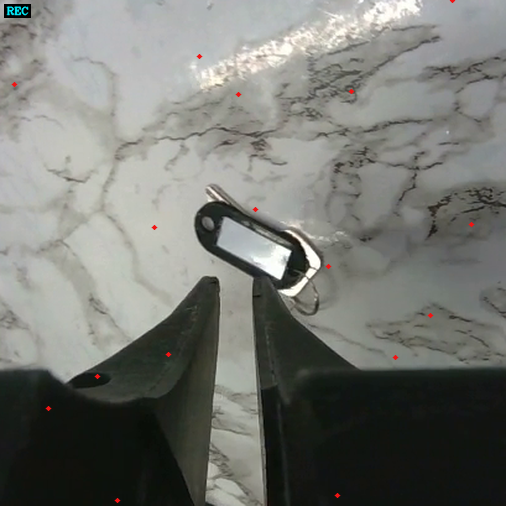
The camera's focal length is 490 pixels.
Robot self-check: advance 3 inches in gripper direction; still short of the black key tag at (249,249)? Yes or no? no
